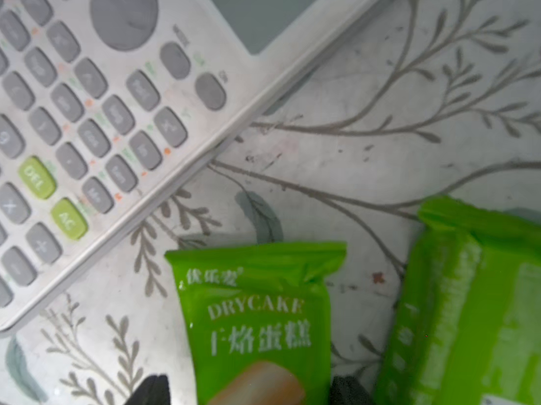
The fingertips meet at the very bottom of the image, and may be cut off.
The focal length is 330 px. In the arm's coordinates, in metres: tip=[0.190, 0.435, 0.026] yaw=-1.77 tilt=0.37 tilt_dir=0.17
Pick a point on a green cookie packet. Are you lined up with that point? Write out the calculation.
Green cookie packet: pixel (258, 349)
Spot straight below the gripper: (254, 393)
Error right in the picture ≈ 0.002 m
Error up in the picture ≈ 0.013 m
Picture right, in the arm's axes = (cos(yaw), sin(yaw)) = (cos(-1.77), sin(-1.77)) = (-0.198, -0.980)
Picture up, in the arm's axes = (-sin(yaw), cos(yaw)) = (0.980, -0.198)
Move = error right × picture right + error up × picture up = 0.002 × (-0.198, -0.980) + 0.013 × (0.980, -0.198) = (0.012, -0.005) m
Target = tip + move = (0.190, 0.435) + (0.012, -0.005) = (0.202, 0.430) m
Distance to move = √(0.012² + (-0.005)²) = 0.013 m
Lined up (within 0.02 m)? 0.013 < 0.02, so yes
